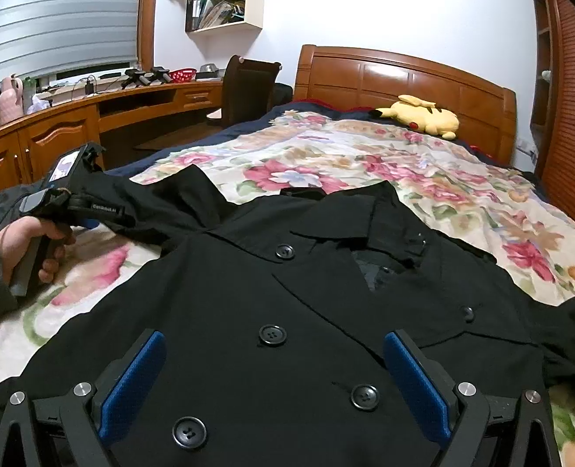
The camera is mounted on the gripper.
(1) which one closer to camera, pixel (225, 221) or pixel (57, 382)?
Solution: Pixel (57, 382)
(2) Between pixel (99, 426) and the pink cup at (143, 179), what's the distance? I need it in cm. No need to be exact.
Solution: I can't see the pink cup here.
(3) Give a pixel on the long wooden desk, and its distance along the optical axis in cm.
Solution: (58, 133), 71 centimeters
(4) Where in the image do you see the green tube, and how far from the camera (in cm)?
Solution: I don't see the green tube anywhere in the frame.
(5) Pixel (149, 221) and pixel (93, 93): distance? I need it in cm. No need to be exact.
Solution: Around 131 centimeters
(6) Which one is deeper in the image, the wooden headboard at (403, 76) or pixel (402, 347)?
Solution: The wooden headboard at (403, 76)
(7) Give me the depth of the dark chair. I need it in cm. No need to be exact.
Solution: Around 114 centimeters
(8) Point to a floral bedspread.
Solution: (365, 154)
